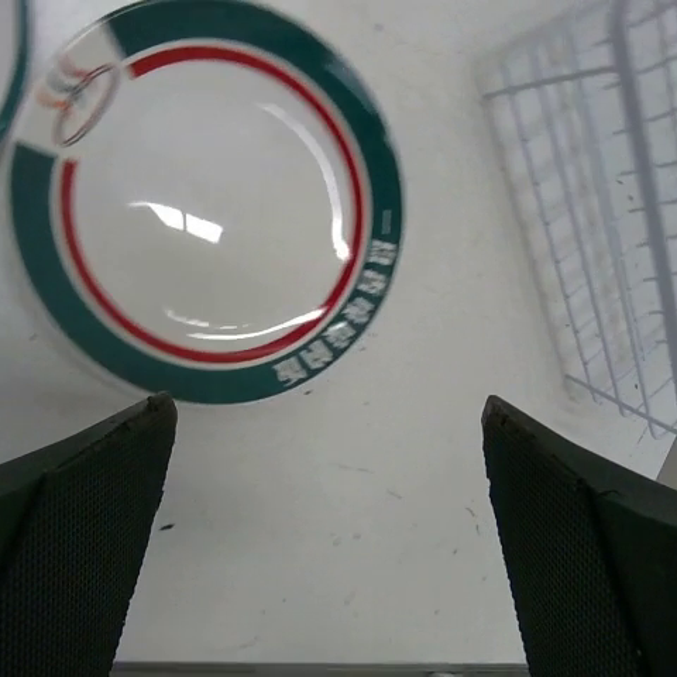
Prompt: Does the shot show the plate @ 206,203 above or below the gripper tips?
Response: Above

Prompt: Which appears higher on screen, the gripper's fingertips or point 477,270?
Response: Point 477,270

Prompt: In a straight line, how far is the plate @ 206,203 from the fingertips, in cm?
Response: 18.7 cm

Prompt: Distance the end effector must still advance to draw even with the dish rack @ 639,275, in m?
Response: 0.262 m

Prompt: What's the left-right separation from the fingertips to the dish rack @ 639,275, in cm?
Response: Right: 25.1 cm

